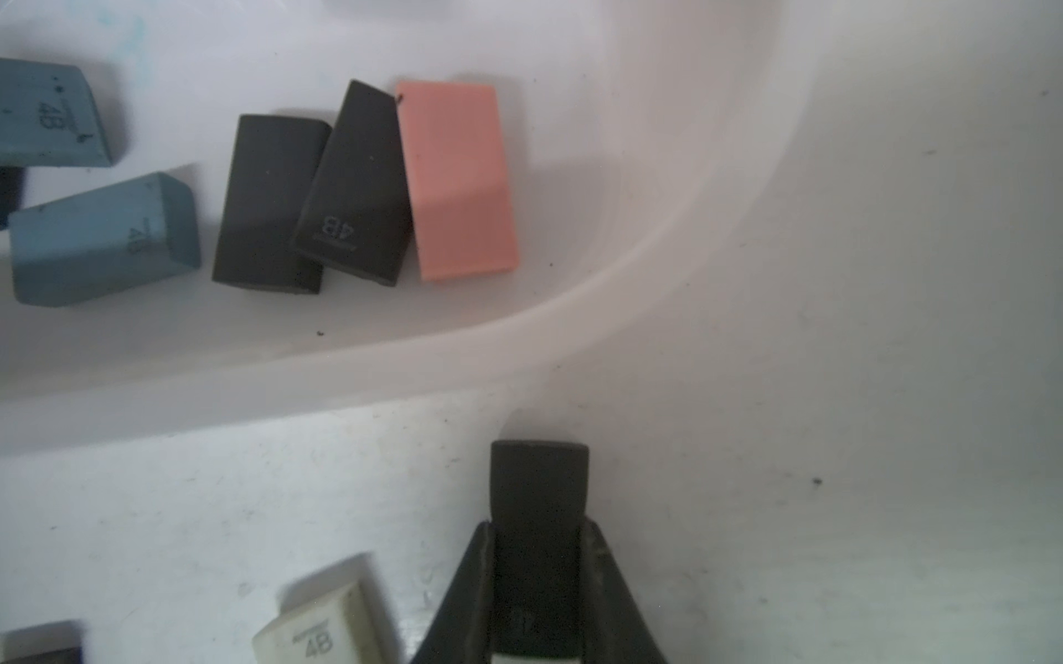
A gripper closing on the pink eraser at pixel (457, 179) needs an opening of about 0.025 m.
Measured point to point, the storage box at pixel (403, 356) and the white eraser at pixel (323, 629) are 0.066 m apart.
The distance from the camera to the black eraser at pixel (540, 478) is 0.089 m.
